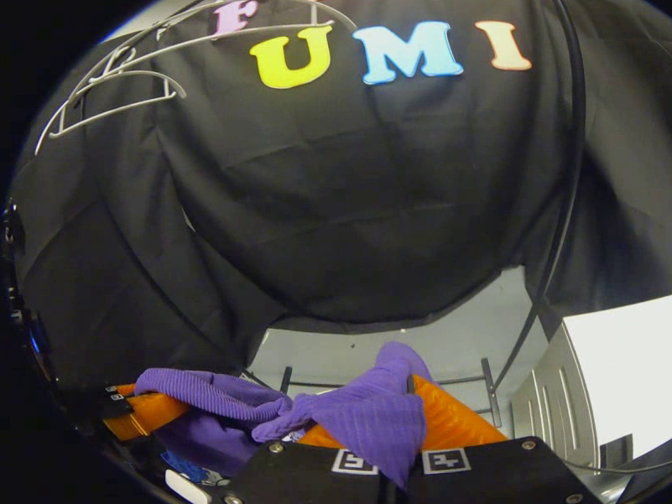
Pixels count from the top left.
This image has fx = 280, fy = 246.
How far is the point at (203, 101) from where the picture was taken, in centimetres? 85 cm
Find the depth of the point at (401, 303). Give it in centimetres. 111 cm
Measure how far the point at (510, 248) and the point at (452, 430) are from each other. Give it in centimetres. 127 cm
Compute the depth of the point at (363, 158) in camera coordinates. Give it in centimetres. 89 cm
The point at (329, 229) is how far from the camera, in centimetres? 102 cm
